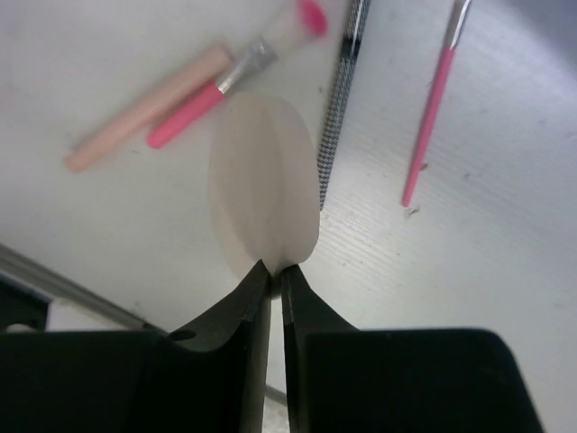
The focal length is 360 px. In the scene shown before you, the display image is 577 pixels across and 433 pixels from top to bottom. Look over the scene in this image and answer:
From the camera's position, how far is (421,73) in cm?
17.6

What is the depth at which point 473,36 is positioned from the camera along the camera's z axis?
6.53 inches

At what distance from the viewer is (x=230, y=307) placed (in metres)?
0.092

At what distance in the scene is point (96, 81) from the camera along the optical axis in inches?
8.10

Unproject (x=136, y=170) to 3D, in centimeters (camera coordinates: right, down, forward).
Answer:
(-9.7, -3.1, 22.5)

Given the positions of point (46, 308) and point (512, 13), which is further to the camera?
point (46, 308)

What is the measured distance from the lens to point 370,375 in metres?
0.031

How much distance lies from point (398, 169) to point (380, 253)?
0.178 feet

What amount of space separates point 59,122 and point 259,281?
190 millimetres

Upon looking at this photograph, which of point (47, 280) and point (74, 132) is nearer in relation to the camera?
point (74, 132)

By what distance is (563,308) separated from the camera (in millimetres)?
214

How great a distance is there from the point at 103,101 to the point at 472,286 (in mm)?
250

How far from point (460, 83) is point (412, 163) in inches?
1.78

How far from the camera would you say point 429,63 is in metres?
0.174

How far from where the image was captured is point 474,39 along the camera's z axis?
6.55 inches

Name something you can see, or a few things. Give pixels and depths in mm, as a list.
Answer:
- peach stick (144, 113): 203 mm
- pink brush (216, 89): 190 mm
- thin pink stick (432, 109): 181 mm
- cream flat puff (261, 180): 134 mm
- checkered dark stick (338, 99): 187 mm

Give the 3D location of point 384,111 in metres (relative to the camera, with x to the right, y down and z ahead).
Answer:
(0.049, -0.056, 0.186)

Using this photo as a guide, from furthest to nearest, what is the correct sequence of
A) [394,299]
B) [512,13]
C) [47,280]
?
1. [47,280]
2. [394,299]
3. [512,13]
